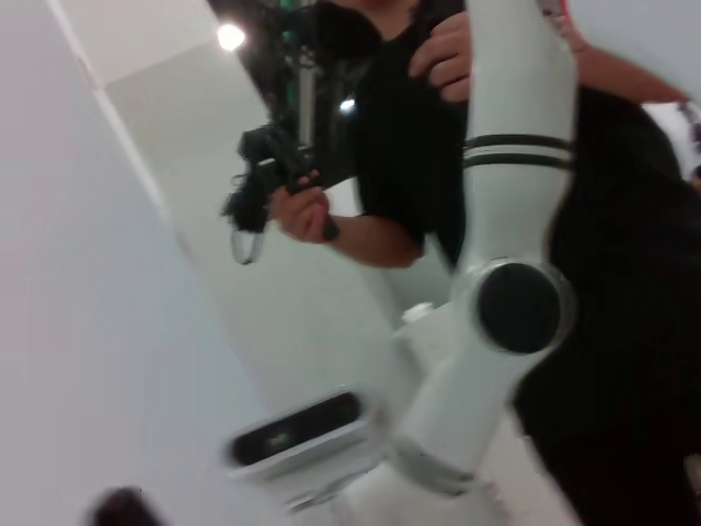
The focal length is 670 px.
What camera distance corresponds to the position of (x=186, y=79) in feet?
6.313

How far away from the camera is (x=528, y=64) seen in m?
0.397

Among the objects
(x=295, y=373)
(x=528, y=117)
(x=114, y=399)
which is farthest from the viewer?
(x=295, y=373)

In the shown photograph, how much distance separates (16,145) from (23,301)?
7.11 inches

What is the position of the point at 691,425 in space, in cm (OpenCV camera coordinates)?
(47.8, 21.8, 92.4)

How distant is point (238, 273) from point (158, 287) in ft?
3.328

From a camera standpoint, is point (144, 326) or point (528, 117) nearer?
point (528, 117)

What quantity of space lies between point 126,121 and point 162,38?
285 mm

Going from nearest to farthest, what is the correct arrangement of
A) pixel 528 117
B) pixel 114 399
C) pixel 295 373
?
1. pixel 528 117
2. pixel 114 399
3. pixel 295 373

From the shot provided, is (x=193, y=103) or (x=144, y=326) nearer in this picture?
(x=144, y=326)

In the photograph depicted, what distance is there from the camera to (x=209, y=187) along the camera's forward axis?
1834mm

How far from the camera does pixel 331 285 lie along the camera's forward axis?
71.32 inches

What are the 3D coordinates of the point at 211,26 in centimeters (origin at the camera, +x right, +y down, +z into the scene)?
(-38.8, -71.0, 198.8)

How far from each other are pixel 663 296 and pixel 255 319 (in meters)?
1.080

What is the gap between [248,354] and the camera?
1702mm

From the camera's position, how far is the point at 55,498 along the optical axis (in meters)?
0.704

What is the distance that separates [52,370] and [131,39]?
144.5 cm

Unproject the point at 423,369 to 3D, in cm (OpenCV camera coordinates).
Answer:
(21.0, 27.1, 175.0)

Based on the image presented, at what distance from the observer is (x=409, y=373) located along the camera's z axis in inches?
70.44

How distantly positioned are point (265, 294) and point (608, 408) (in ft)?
3.334

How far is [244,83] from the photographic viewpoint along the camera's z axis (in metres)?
1.962

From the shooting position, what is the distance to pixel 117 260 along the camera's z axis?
0.753 m
